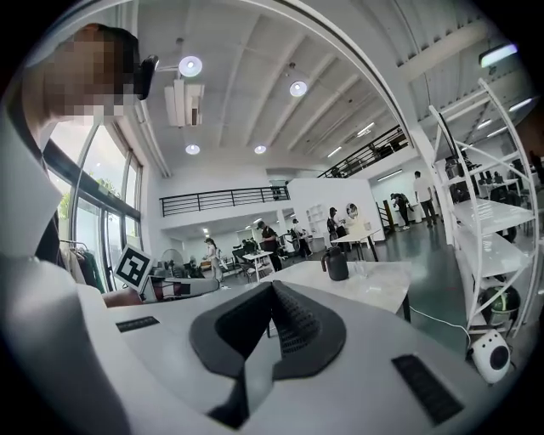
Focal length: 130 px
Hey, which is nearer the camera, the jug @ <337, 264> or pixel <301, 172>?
the jug @ <337, 264>
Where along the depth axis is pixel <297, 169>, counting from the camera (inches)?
304.9 in
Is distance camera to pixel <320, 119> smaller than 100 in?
no
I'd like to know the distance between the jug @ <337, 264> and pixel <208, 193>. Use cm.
565.2 cm
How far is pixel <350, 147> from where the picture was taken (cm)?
716.7 cm
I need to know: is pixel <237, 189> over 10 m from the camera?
no
